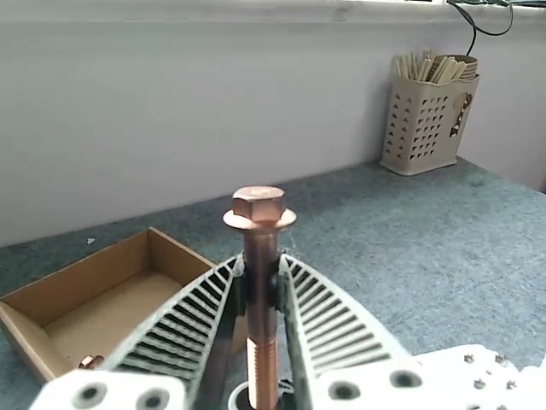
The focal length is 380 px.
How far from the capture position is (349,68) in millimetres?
587

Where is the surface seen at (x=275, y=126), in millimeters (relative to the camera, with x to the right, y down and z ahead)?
(3, -115, 567)

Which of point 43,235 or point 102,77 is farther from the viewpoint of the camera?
point 43,235

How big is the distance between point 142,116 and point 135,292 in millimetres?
208

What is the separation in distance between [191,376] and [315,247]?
0.402 meters

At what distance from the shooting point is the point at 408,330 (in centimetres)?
36.8

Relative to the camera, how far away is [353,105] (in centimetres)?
62.6

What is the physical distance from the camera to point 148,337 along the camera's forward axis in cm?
9.1

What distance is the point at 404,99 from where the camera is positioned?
0.624m

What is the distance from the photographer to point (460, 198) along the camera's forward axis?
60.5 cm

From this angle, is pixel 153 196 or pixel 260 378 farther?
pixel 153 196

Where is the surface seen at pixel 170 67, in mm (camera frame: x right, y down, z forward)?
(-121, -161, 452)

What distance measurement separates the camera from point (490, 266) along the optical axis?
0.460m

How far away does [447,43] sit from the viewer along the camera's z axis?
0.668 metres

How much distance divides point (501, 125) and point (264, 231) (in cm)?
91.4

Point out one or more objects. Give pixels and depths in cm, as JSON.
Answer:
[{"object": "bolt", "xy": [260, 224], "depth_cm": 11.2}]

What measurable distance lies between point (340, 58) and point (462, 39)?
0.272 metres

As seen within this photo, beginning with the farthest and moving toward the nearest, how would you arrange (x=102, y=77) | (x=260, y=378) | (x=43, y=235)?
(x=43, y=235) → (x=102, y=77) → (x=260, y=378)
